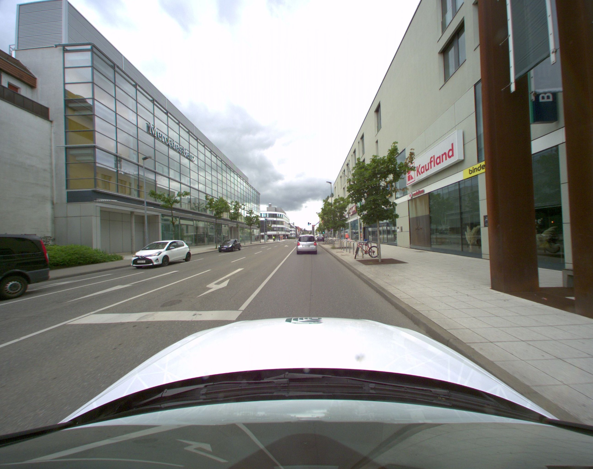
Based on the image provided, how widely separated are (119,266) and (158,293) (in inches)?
411

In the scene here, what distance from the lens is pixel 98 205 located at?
17.9 meters

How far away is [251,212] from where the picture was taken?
49806mm

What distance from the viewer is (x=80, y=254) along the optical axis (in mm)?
13954

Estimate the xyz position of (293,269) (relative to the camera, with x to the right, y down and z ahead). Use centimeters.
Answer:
(-34, 162, 990)

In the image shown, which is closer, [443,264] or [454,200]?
[443,264]

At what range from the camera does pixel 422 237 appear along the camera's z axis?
1579 cm

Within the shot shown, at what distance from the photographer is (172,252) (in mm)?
13416

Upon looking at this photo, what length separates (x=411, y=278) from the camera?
6.85 meters

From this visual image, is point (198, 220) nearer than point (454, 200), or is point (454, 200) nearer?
point (454, 200)

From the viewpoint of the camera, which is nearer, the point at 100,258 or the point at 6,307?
the point at 6,307

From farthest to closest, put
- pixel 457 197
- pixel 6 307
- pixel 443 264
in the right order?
pixel 457 197, pixel 443 264, pixel 6 307

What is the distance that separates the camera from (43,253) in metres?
7.24

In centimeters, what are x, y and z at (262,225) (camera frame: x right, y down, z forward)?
(-957, -196, 5509)

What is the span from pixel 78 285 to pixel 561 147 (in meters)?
13.8

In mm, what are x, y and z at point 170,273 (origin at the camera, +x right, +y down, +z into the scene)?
(-5999, 1813, 10209)

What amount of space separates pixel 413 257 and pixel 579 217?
8673mm

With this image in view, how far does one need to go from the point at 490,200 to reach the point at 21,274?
13240mm

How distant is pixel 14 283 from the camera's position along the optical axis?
647 centimetres

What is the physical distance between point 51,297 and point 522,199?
40.9 feet

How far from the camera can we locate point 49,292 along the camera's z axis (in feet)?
24.0

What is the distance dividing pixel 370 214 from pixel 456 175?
535 cm

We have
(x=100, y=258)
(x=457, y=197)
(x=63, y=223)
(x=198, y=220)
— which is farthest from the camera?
(x=198, y=220)
